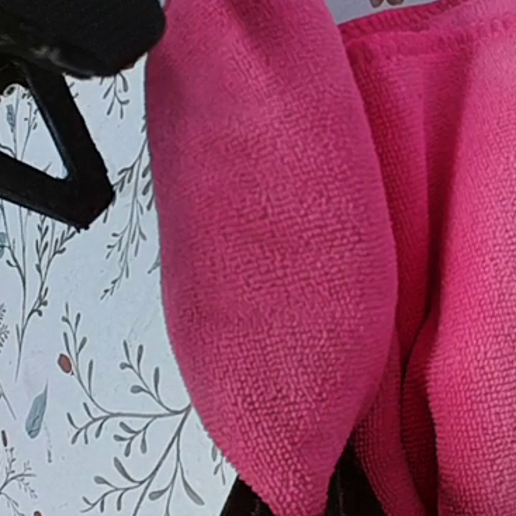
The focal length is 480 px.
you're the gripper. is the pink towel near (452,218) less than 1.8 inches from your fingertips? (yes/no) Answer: No
